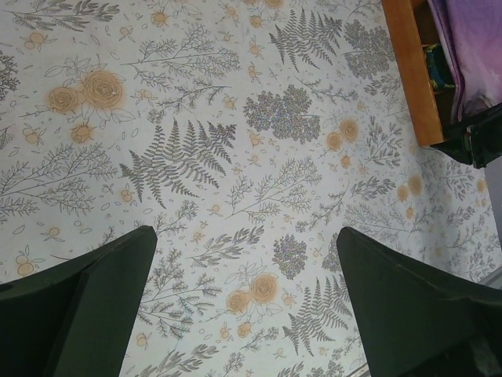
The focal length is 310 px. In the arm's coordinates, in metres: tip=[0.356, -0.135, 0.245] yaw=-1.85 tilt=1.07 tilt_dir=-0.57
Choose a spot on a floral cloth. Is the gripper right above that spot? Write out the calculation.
Floral cloth: pixel (243, 127)
Going straight down, the gripper lands at: (156, 230)
Offset right in the image ~ 0.108 m
Offset up in the image ~ 0.138 m
Image right, in the arm's axes = (cos(yaw), sin(yaw)) = (cos(-1.85), sin(-1.85)) = (-0.276, -0.961)
Image up, in the arm's axes = (-sin(yaw), cos(yaw)) = (0.961, -0.276)
Move = offset right * image right + offset up * image up = 0.108 * (-0.276, -0.961) + 0.138 * (0.961, -0.276) = (0.103, -0.142) m
Target = tip + move = (0.356, -0.135) + (0.103, -0.142) = (0.459, -0.277) m
Distance to move = sqrt(0.103**2 + (-0.142)**2) = 0.175 m
Lined up (within 0.02 m)? 0.175 >= 0.02, so no
